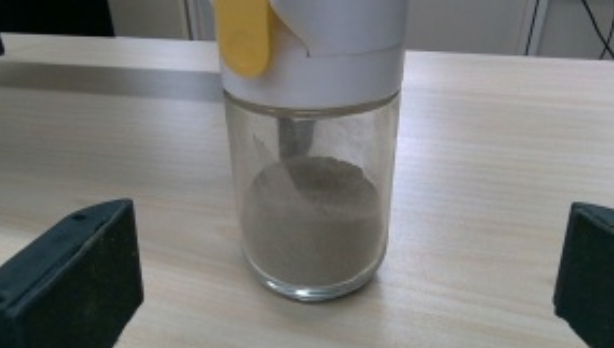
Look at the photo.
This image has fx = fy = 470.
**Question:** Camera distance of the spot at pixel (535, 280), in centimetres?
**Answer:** 17.6 cm

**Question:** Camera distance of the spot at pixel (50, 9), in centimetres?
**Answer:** 107.6 cm

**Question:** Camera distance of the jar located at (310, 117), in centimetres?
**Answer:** 12.8 cm

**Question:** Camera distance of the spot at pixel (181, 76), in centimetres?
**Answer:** 38.4 cm

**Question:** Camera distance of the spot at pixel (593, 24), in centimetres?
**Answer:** 131.6 cm

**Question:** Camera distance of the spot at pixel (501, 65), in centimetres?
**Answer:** 41.3 cm

